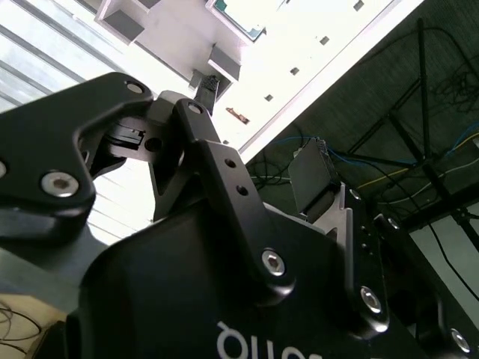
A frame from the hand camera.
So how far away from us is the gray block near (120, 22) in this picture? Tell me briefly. About 26.2 cm.
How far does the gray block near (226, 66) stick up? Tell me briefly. It stands 4.7 cm high.
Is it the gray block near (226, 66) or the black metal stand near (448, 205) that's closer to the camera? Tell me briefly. The gray block, I think.
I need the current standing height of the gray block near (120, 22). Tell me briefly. It's 3.8 cm tall.
